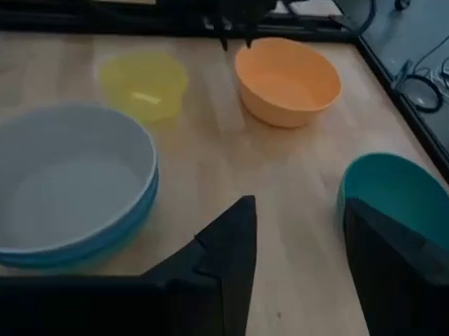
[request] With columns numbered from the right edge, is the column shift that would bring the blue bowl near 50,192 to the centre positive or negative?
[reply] Negative
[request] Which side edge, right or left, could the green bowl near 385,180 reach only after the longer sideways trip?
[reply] Left
